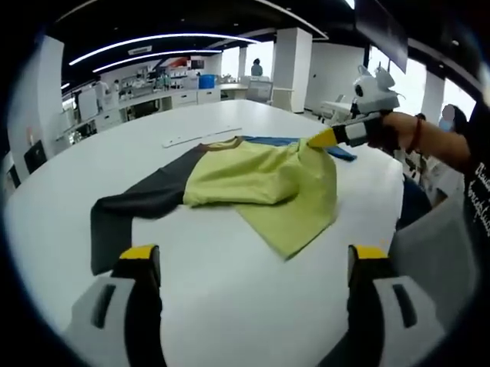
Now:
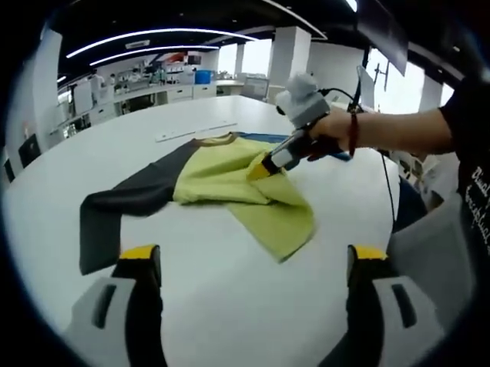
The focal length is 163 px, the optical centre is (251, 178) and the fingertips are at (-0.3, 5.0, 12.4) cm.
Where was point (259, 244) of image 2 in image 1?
[265, 243]
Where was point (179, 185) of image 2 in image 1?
[188, 189]
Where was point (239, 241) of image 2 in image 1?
[246, 241]
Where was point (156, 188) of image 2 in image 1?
[165, 193]
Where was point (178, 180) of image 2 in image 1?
[187, 184]
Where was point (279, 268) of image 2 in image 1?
[284, 267]
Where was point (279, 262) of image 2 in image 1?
[284, 261]
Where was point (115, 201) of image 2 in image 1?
[125, 205]
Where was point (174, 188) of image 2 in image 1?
[184, 192]
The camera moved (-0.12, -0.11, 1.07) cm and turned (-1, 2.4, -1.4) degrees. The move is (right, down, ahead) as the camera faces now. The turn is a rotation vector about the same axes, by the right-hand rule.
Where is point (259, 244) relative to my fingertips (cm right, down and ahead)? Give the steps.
Same point in image 1: (265, 243)
Lens distortion: small
Corrected for the turn = (265, 243) rotated by (1, -2.4, 1.4) degrees = (257, 240)
Parallax in y = 240 − 244 = -4 px, too small to triangulate
Depth ≈ 20.4 cm
Right of the camera ≈ 1.0 cm
Down from the camera ≈ 8.7 cm
From the fingertips = (right, down, depth) − fingertips = (1.0, 8.7, 20.4) − (-0.3, 5.0, 12.4) = (1.3, 3.7, 8.0) cm
Between the fingers? no
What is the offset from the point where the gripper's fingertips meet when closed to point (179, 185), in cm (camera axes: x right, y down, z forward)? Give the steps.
Same point in image 1: (188, 189)
Lens distortion: small
Corrected for the turn = (188, 189) rotated by (1, -2.4, 1.4) degrees = (180, 185)
Parallax in x = 180 − 179 = 1 px, too small to triangulate
Depth ≈ 26.8 cm
Right of the camera ≈ -12.9 cm
Down from the camera ≈ 1.2 cm
From the fingertips = (right, down, depth) − fingertips = (-12.9, 1.2, 26.8) − (-0.3, 5.0, 12.4) = (-12.6, -3.8, 14.4) cm
Between the fingers? no
